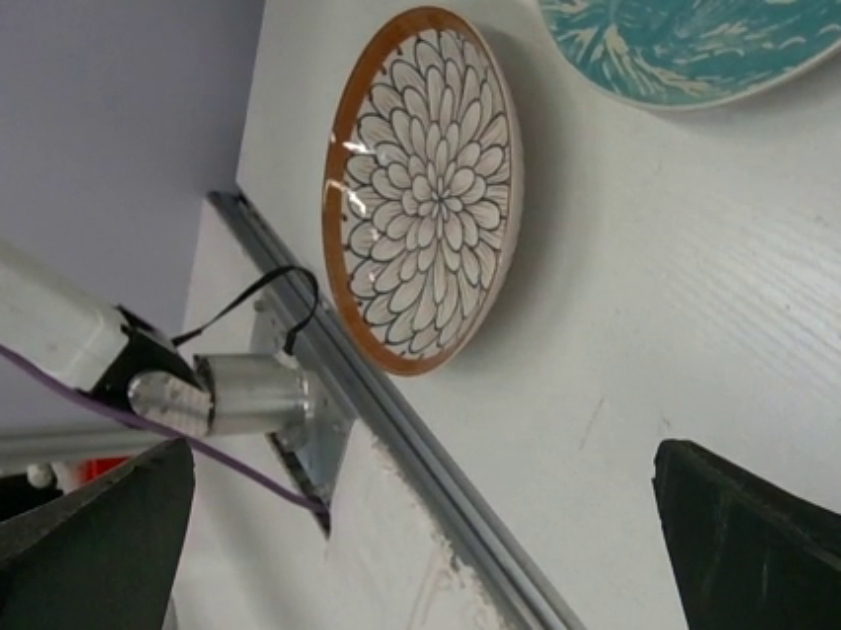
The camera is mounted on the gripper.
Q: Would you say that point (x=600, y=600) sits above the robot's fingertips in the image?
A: no
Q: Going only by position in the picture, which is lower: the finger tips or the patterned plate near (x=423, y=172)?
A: the finger tips
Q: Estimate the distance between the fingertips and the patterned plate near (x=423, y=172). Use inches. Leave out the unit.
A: 13.1
